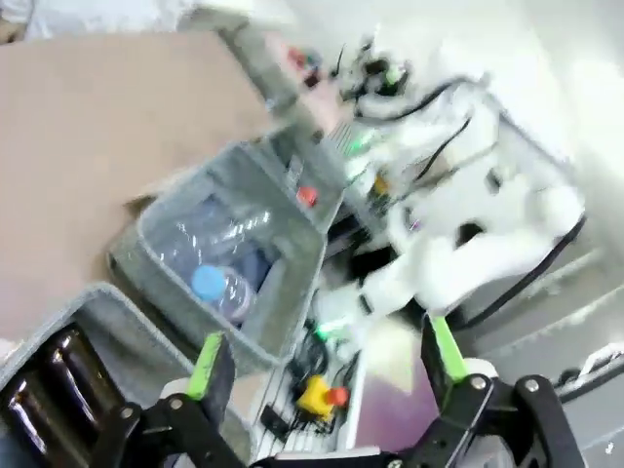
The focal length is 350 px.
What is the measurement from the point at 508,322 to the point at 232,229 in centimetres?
358.4

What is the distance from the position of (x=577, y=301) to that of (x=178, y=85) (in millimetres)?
3701

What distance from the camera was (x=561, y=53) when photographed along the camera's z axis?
213.9 centimetres

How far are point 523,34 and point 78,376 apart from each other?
3.630 m

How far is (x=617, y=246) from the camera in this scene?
2.915 meters

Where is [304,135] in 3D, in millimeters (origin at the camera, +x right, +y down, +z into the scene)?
(-19, -261, 862)

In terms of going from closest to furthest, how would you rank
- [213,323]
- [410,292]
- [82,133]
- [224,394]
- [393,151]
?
[224,394], [213,323], [82,133], [410,292], [393,151]

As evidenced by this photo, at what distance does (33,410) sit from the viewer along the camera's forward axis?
0.173 m

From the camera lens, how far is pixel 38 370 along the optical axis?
19.4 cm

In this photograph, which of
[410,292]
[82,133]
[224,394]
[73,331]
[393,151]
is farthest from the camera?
[393,151]

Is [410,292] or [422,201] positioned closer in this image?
[410,292]

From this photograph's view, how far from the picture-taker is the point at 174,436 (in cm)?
8.9

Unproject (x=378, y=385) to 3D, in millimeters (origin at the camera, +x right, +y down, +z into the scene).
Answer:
(190, 418, 942)

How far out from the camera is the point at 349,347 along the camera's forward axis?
947 mm

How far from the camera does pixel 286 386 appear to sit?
72.6 cm

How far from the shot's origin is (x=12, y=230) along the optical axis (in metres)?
0.254

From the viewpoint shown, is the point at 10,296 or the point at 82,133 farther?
the point at 82,133

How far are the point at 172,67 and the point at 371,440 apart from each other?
958 mm

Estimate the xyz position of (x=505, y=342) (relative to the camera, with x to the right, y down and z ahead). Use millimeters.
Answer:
(1931, 1033, 3076)

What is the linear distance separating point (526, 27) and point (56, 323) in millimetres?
3633

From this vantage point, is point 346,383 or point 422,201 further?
point 422,201

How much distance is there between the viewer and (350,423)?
784 millimetres

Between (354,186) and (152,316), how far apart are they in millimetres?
1632
